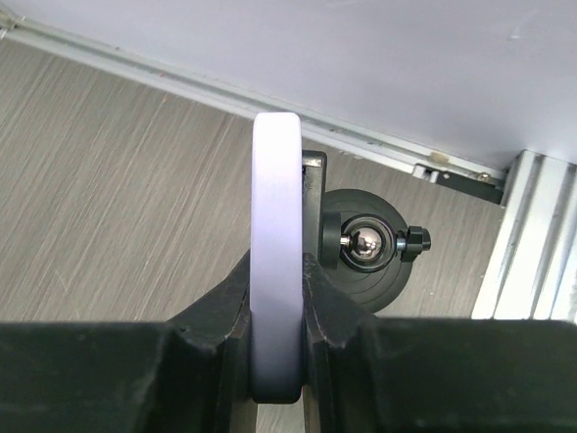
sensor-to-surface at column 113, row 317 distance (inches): 15.0
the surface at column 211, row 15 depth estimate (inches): 14.2
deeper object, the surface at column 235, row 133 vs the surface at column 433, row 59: surface at column 235, row 133
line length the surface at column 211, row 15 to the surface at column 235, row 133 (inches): 4.6
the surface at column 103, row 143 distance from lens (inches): 17.3
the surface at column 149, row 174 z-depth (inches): 16.5
